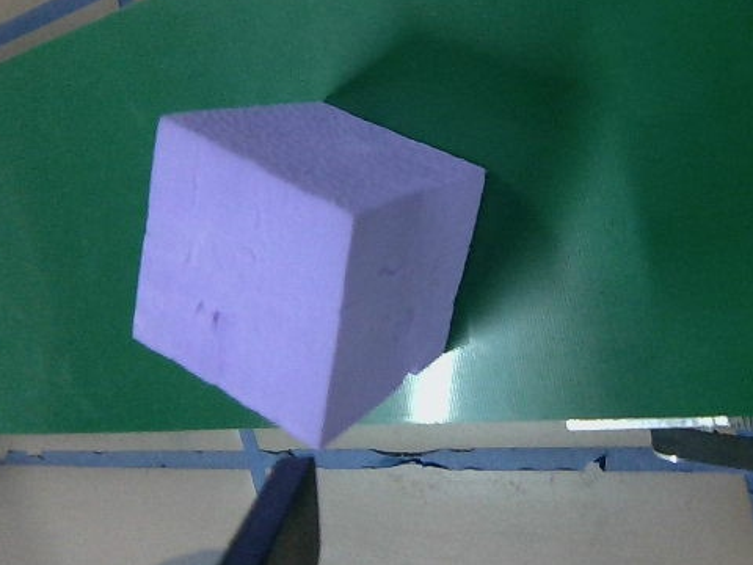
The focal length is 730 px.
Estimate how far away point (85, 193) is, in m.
0.273
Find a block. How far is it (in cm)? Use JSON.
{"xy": [311, 229], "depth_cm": 14.9}
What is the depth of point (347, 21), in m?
0.210
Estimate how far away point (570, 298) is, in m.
0.195
